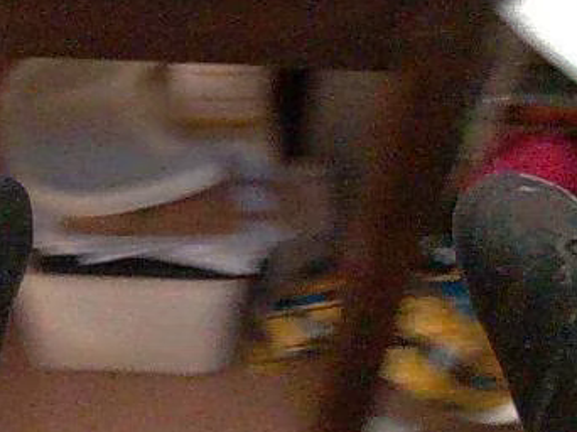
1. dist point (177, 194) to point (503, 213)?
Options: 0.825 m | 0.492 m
0.825 m
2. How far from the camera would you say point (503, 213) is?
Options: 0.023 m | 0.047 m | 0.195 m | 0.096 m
0.096 m
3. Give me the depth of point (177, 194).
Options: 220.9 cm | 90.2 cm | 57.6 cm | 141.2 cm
90.2 cm
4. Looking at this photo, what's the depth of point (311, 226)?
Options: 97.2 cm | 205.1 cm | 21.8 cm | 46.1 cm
97.2 cm
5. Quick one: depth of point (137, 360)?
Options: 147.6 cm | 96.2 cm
96.2 cm
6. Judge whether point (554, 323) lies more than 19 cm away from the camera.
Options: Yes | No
No
